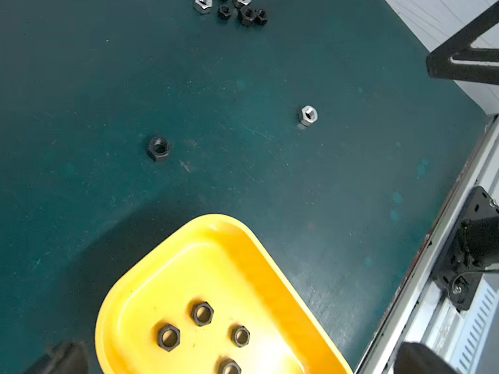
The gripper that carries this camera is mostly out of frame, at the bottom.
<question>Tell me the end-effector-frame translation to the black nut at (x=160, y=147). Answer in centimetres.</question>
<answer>left by 9.3 centimetres, down by 5.4 centimetres, forward by 28.6 centimetres</answer>
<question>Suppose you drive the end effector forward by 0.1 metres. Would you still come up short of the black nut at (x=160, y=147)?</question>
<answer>yes</answer>
